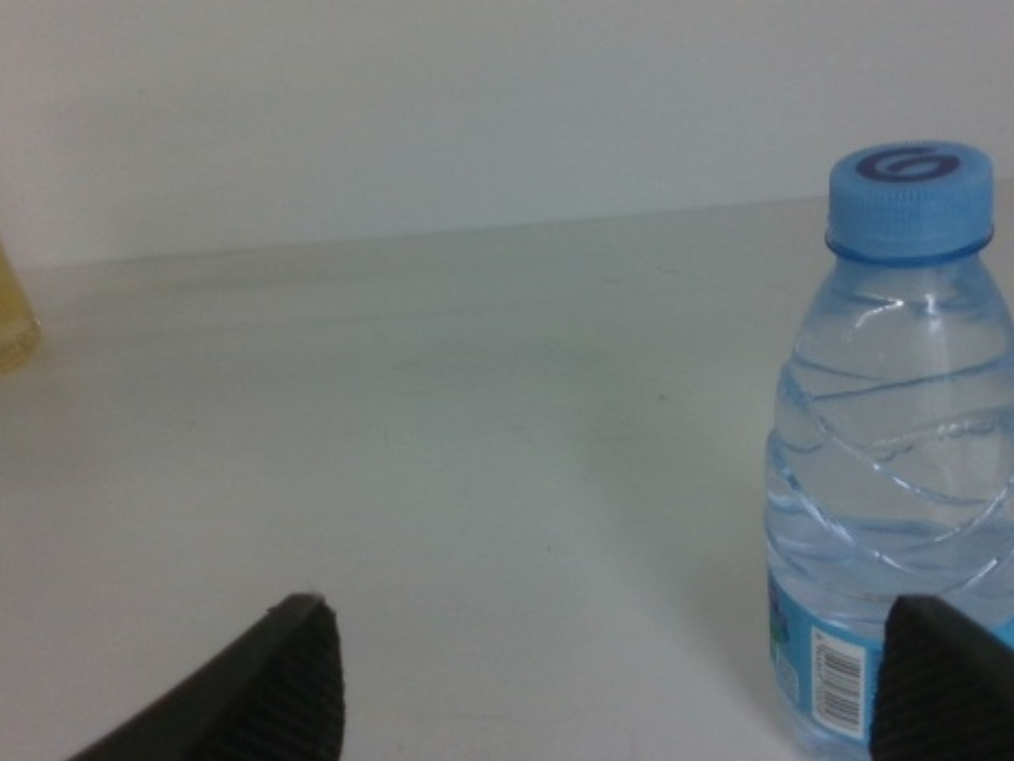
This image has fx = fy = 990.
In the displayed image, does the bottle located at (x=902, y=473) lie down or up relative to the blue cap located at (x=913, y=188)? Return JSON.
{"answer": "down"}
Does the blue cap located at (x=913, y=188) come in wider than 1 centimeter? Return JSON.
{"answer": true}
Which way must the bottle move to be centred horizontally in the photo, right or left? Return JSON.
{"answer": "left"}
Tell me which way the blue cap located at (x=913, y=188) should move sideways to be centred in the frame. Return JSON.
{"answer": "left"}
